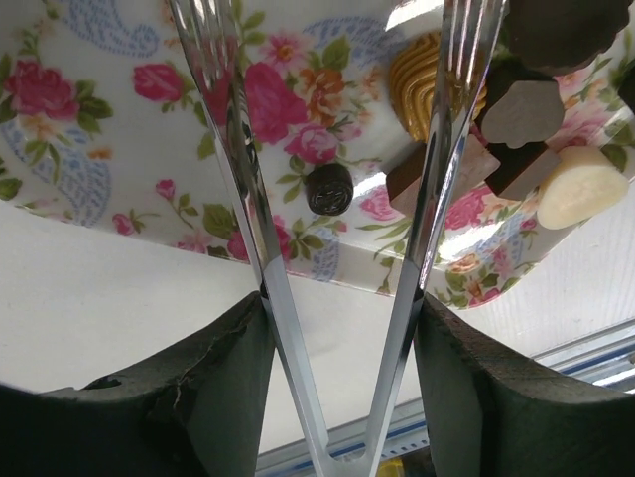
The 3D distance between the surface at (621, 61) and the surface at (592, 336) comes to 9.2 inches.
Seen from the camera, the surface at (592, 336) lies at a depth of 11.9 inches.
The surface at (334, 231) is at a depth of 7.0 inches.
